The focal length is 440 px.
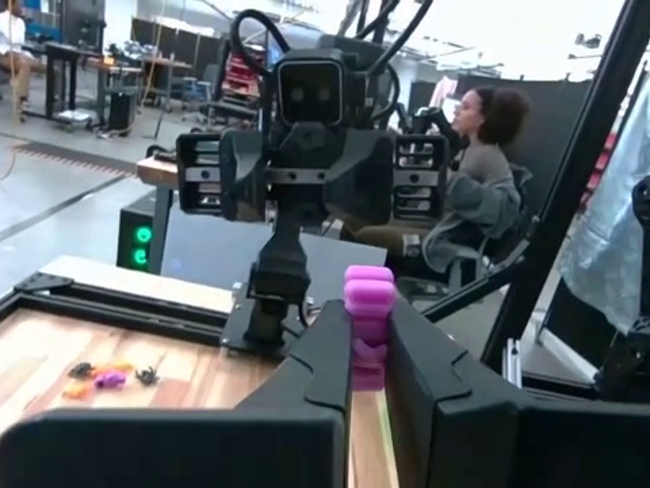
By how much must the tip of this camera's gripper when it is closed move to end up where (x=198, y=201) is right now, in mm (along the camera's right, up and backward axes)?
(-102, 51, -209)

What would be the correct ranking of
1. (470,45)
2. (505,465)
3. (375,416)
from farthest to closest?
(470,45) > (375,416) > (505,465)

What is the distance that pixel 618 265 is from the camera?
241.3cm

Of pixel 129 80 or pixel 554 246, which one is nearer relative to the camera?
pixel 554 246

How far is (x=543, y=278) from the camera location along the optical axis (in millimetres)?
628

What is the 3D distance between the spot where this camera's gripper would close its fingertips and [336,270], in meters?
1.50

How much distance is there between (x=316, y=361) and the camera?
7.2cm

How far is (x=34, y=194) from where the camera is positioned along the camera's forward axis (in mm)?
3276

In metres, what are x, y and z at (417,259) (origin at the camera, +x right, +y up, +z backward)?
(0.421, -0.071, -1.995)

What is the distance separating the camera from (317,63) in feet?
0.97

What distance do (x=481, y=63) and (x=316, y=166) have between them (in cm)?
502.3

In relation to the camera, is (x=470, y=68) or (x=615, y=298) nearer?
(x=615, y=298)

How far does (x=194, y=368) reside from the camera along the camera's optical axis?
610 millimetres

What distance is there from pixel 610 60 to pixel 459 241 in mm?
1480

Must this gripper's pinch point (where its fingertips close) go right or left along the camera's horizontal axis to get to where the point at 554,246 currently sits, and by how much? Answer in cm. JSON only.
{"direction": "right", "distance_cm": 31.2}

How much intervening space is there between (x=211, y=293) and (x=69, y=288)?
22.8 cm

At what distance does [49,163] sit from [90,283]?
406.2cm

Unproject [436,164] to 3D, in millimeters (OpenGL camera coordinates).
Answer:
(74, 53, -293)

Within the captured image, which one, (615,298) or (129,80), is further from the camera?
(129,80)

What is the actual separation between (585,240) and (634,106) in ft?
2.69

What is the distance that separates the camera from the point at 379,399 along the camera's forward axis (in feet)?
2.09

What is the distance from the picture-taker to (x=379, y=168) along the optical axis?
0.28 metres

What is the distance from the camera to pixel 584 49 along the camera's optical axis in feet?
14.25

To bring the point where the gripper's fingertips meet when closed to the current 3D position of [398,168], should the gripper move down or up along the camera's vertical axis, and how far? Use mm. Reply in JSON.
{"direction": "up", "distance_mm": 71}

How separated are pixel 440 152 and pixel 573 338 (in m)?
2.97

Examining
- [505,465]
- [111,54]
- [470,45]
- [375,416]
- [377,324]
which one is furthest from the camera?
[111,54]

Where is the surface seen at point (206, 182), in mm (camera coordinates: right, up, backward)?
(-85, 44, -315)
